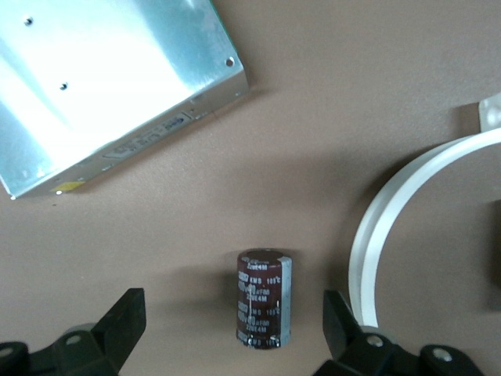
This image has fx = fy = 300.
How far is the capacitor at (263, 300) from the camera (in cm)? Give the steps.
Actual span ~ 5.2 cm
Edges: (263, 348), (265, 249)
Apparent span = sqrt((265 - 263)**2 + (348 - 249)**2) = 99 px
Depth = focal length * actual span / apparent span = 300 * 5.2 / 99 = 15.8 cm
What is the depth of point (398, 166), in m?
0.17
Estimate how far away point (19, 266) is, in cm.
19.1
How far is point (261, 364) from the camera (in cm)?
18.8
